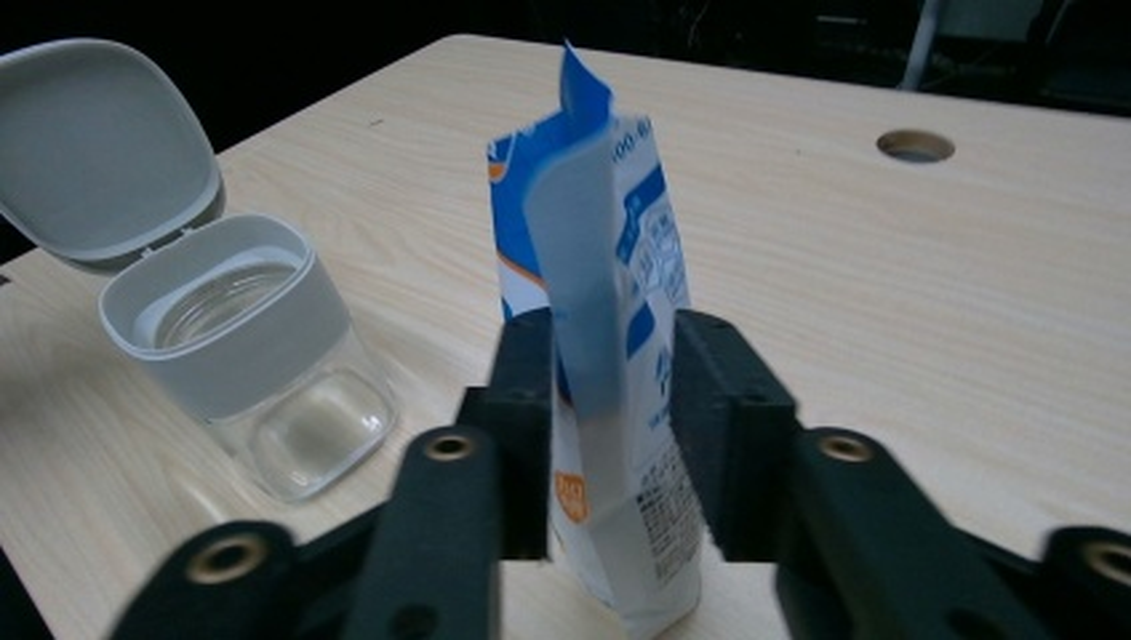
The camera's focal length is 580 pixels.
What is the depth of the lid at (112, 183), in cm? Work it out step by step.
True size ≈ 8.8 cm
Edges: (112, 44), (112, 270)
Apparent size = 270 - 44 = 226 px
Distance from the camera = focal length × true size / apparent size = 580 × 8.8 / 226 = 22.6 cm
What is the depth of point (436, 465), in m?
0.066
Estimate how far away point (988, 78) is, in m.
1.565
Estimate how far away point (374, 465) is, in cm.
27.3
